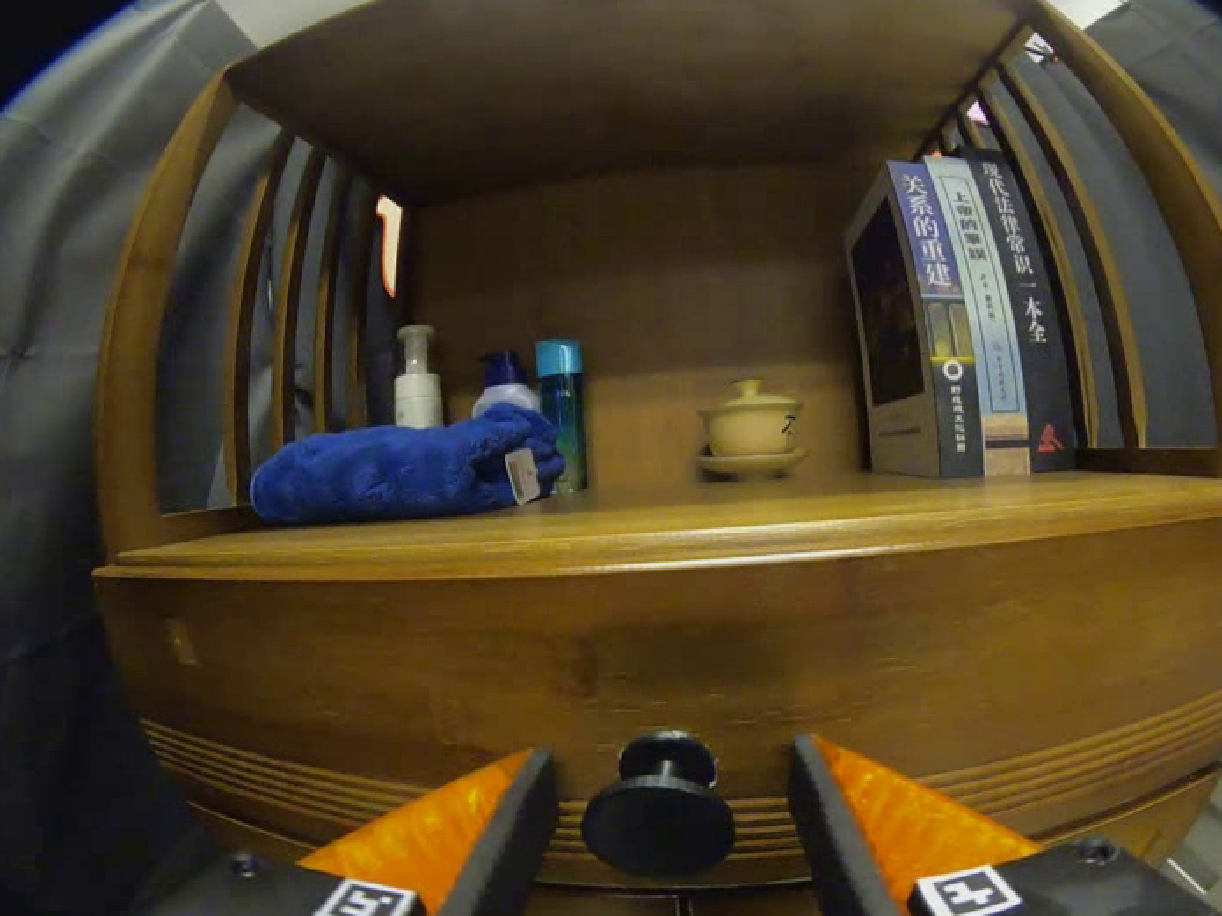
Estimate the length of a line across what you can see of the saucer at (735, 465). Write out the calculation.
Real size ≈ 8.0 cm
Edges: (702, 467), (800, 461)
Apparent size = sqrt((800 - 702)^2 + (467 - 461)^2) = 98 px
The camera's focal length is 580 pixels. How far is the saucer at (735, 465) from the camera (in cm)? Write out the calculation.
Distance = focal length * real size / apparent size = 580 * 8.0 / 98 = 47.3 cm
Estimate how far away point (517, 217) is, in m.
0.526
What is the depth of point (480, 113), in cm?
36.0
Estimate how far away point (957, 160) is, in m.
0.296
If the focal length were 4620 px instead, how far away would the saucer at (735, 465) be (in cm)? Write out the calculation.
Distance = focal length * real size / apparent size = 4620 * 8.0 / 98 = 377.1 cm
